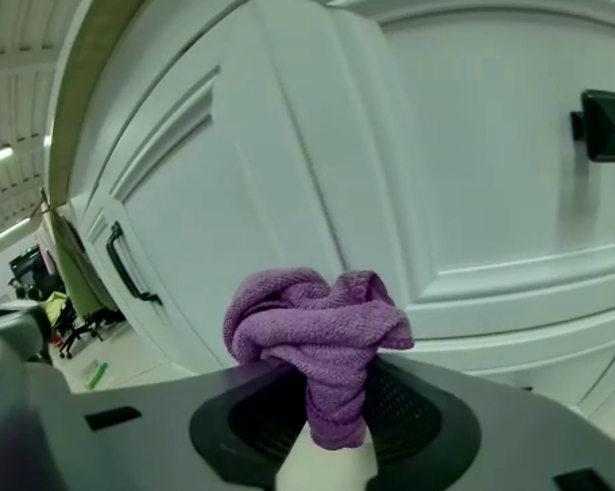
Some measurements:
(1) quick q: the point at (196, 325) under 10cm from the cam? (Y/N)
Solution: N
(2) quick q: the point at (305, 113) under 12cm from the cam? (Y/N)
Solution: Y
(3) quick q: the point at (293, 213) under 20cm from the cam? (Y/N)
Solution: Y
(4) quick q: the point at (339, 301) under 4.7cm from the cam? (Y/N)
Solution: N
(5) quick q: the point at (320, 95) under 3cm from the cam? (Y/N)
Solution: N
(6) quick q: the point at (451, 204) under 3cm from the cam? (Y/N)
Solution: N
